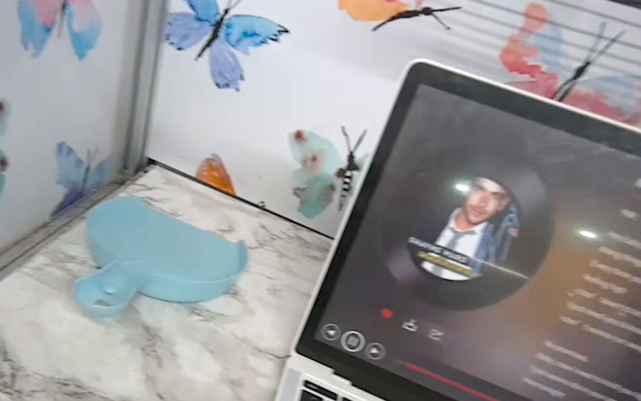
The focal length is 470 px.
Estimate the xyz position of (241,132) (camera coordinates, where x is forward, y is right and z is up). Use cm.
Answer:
(57.7, -9.7, 7.4)

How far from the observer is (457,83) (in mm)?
342

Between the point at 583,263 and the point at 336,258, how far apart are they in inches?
5.88

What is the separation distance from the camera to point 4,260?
41.0cm

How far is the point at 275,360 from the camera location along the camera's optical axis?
351mm

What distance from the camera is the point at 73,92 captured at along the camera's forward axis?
47.6 cm

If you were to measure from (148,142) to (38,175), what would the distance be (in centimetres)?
17.0

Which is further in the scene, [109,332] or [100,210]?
[100,210]

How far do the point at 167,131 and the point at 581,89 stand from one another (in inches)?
16.66

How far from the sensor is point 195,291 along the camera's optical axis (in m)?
0.364

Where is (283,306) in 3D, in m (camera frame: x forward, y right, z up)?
(0.413, -0.032, -0.088)

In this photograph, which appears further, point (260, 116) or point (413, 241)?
point (260, 116)

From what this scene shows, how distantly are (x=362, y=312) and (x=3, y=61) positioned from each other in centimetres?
35.6

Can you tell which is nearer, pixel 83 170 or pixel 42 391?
pixel 42 391

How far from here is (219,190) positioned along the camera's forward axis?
59.9 centimetres

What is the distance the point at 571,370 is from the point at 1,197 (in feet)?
1.586

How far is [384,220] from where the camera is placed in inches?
13.70

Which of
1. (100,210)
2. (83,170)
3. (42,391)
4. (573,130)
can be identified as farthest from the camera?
(83,170)

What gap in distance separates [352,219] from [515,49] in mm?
261

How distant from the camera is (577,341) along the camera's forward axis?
1.152 ft

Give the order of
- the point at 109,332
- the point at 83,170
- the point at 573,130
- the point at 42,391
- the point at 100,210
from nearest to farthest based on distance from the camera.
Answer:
the point at 42,391
the point at 109,332
the point at 573,130
the point at 100,210
the point at 83,170

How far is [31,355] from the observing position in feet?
0.870

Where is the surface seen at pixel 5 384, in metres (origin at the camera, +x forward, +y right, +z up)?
(0.241, -0.190, -0.103)
